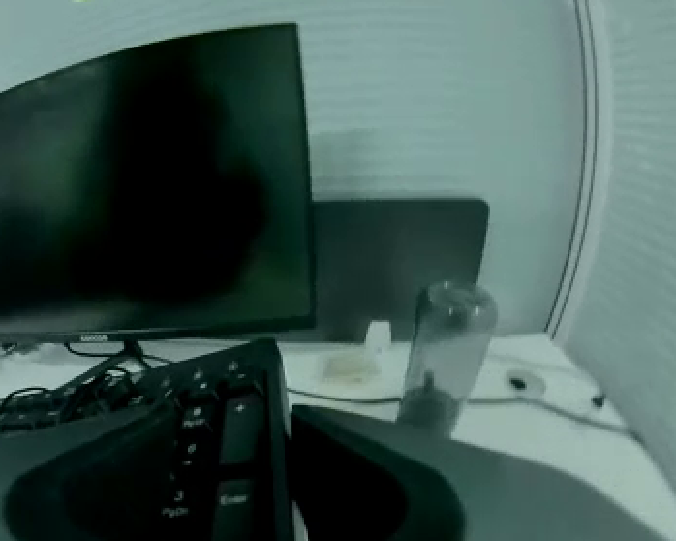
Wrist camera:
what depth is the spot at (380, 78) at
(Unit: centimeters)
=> 37.9 cm.
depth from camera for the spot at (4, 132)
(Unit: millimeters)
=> 177 mm.
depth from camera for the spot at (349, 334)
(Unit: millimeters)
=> 486 mm.
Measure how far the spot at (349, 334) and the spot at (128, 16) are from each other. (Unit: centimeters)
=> 63.0 cm.
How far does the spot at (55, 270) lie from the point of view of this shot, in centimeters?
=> 25.4 cm.
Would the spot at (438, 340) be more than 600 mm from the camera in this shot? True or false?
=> False.
